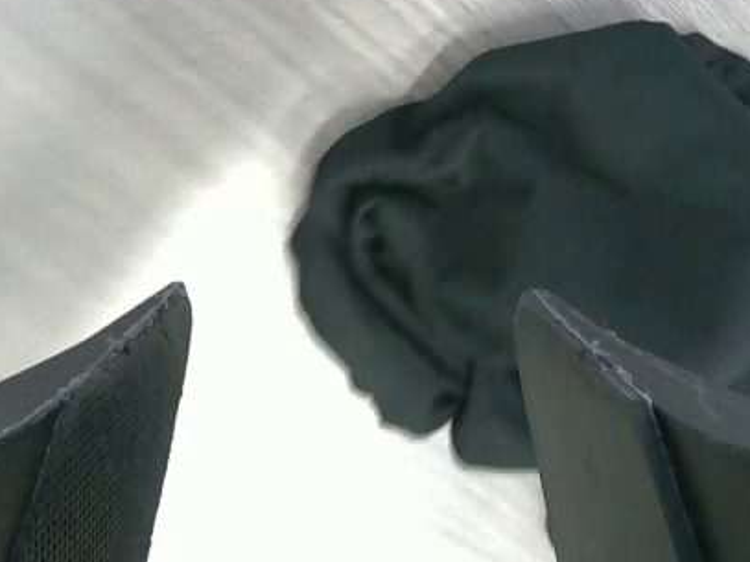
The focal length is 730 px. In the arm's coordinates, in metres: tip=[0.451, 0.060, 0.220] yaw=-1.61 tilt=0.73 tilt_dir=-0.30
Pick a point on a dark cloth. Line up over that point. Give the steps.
Dark cloth: at (618, 166)
Where the gripper would land: (268, 178)
Offset right in the image ≈ 0.142 m
Offset up in the image ≈ 0.010 m
Image right, in the arm's axes = (cos(yaw), sin(yaw)) = (cos(-1.61), sin(-1.61)) = (-0.039, -0.999)
Image up, in the arm's axes = (-sin(yaw), cos(yaw)) = (0.999, -0.039)
Move = offset right × image right + offset up × image up = 0.142 × (-0.039, -0.999) + 0.010 × (0.999, -0.039) = (0.004, -0.142) m
Goal = tip + move = (0.451, 0.060) + (0.004, -0.142) = (0.455, -0.082) m
Length of the move = √(0.004² + (-0.142)²) = 0.142 m
Lined up already (within 0.02 m)? 0.142 ≥ 0.02, so no
